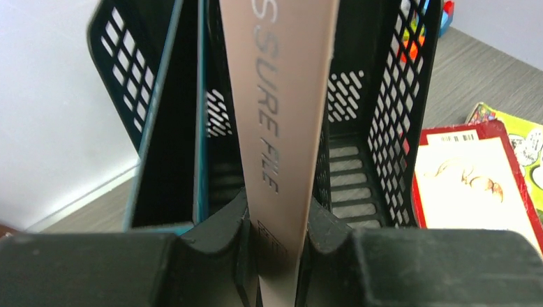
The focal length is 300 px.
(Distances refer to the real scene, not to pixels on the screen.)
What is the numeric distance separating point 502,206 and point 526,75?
0.302 meters

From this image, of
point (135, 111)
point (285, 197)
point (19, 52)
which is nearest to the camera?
point (285, 197)

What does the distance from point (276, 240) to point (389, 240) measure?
0.060 metres

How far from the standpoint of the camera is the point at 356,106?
0.396m

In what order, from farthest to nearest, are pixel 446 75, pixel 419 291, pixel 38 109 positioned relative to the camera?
pixel 446 75
pixel 38 109
pixel 419 291

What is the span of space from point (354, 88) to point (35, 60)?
1.171 ft

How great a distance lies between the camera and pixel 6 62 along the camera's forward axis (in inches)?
12.35

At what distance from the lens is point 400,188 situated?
0.327 meters

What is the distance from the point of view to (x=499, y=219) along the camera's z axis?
1.115 feet

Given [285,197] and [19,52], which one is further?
[19,52]

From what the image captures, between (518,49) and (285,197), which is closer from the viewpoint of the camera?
(285,197)

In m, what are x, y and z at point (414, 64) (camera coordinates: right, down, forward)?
(0.123, -0.076, 0.252)

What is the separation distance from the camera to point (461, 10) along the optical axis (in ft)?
1.867

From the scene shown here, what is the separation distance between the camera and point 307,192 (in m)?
0.075

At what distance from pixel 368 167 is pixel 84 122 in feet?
1.284

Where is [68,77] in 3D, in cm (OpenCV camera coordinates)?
(-23.9, -8.9, 35.6)

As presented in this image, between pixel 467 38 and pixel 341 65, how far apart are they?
0.400 m

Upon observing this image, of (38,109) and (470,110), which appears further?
(470,110)

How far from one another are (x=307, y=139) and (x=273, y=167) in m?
0.016

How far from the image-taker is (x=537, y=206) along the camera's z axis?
0.352 m

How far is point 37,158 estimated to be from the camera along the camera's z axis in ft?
1.300

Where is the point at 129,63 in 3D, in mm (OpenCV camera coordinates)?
(-119, -75, 255)

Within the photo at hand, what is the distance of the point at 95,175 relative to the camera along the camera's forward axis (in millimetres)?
465
